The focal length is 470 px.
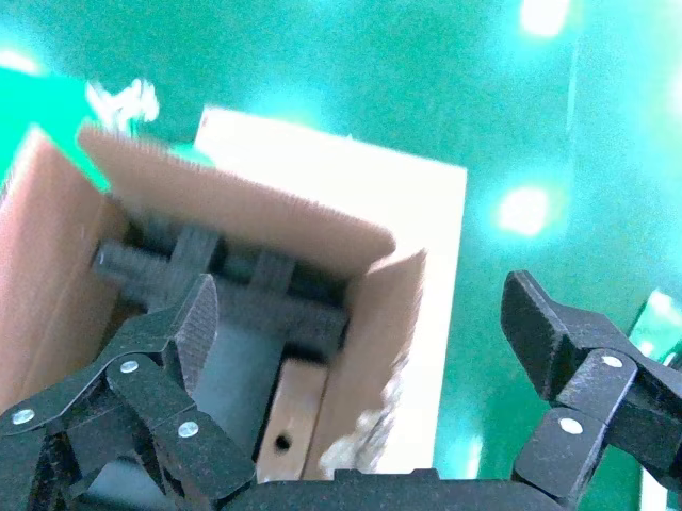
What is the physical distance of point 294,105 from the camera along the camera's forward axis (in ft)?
1.723

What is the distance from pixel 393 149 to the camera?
54.2 cm

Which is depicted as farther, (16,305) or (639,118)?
(639,118)

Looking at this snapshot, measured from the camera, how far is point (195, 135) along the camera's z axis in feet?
1.646

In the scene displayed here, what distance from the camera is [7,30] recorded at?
1.560 feet

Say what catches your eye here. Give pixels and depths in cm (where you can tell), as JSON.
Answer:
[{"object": "box", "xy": [292, 421]}, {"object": "carton", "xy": [15, 320], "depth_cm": 30.9}]

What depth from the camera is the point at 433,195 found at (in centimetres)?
54.4

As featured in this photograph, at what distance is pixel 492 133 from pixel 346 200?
202 mm

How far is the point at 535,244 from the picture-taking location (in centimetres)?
56.3

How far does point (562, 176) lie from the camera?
0.578 m

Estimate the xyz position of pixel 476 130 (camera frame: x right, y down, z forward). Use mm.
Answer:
(163, -151, 564)

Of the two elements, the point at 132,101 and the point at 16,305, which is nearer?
the point at 16,305

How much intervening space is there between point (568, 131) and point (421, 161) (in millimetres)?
201

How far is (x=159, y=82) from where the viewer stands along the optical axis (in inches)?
19.68

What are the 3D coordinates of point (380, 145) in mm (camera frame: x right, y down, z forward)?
(46, -127, 539)

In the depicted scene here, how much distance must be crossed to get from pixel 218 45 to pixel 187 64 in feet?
0.138

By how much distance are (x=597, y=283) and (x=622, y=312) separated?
0.049 metres
